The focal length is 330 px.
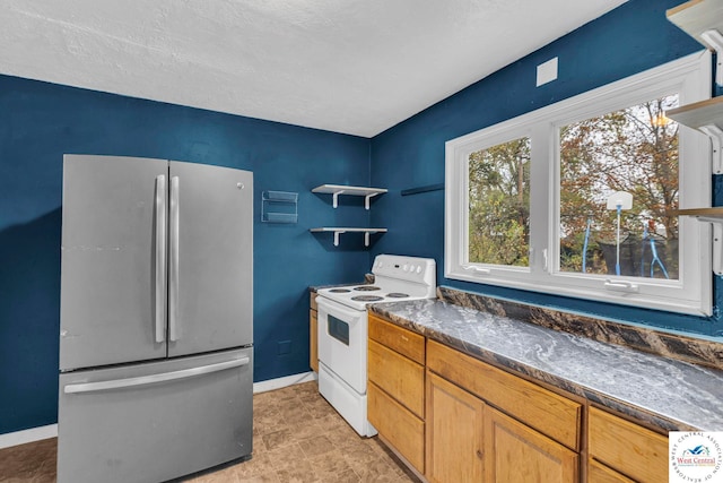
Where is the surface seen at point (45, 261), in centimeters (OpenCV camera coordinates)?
(-215, 14, 225)

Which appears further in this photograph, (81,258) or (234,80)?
(234,80)

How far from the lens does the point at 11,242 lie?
2.17 m

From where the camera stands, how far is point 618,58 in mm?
1495

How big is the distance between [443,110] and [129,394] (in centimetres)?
267

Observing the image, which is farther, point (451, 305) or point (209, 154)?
point (209, 154)

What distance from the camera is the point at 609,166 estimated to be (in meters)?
1.60

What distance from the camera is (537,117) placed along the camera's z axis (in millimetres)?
1841

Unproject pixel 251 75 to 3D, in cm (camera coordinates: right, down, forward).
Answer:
(-72, -108, 215)

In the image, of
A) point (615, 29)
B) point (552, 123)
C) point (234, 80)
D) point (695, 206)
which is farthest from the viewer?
point (234, 80)

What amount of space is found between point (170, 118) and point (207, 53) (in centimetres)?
93

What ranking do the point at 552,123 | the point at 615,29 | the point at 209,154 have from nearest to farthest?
1. the point at 615,29
2. the point at 552,123
3. the point at 209,154

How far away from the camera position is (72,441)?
63.9 inches

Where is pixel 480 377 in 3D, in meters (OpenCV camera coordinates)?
(0.49, 0.56, 1.36)

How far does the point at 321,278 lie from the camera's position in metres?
3.20

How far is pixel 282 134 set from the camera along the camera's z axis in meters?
3.04

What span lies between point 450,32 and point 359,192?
1.74 m

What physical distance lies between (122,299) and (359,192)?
2106mm

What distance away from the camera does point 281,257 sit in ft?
9.91

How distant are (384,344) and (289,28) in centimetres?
180

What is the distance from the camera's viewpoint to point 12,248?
85.5 inches

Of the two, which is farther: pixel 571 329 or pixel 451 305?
pixel 451 305

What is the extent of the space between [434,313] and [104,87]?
2724 mm
